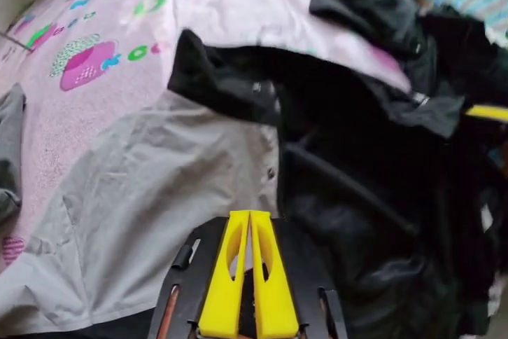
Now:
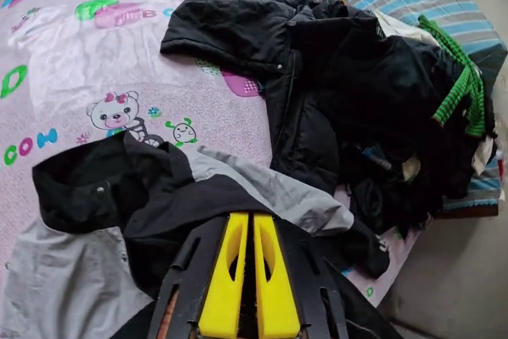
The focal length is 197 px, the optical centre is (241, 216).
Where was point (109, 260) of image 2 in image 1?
[246, 172]
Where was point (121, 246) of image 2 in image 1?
[271, 157]
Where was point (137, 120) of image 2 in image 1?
hidden
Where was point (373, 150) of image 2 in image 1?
[495, 154]
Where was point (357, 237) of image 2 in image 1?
[488, 243]
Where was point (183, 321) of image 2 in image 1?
on the gripper
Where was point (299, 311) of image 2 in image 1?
on the gripper
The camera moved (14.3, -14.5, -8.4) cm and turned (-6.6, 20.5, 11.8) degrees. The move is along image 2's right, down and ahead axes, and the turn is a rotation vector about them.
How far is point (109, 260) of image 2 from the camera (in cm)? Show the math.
In image 1: (246, 172)
Lens distortion: too large to triangulate
Depth by eye ≈ 28.6 cm
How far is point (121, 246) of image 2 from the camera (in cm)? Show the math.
In image 1: (271, 157)
Lens distortion: too large to triangulate
Depth by eye ≈ 29.9 cm
